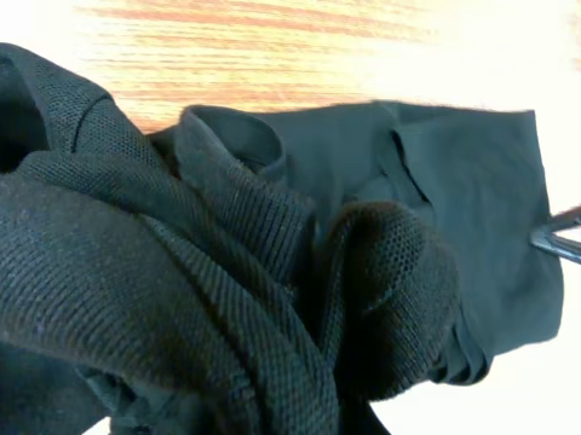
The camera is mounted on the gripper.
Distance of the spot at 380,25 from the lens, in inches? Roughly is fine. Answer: 10 in or so.
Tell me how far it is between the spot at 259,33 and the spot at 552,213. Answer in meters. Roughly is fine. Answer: Estimated: 0.27 m.
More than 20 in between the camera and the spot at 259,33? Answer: no
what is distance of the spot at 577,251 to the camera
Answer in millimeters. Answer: It's roughly 260 mm from the lens.
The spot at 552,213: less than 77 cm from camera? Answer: yes
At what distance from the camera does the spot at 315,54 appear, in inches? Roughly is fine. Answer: Depth: 9 in.
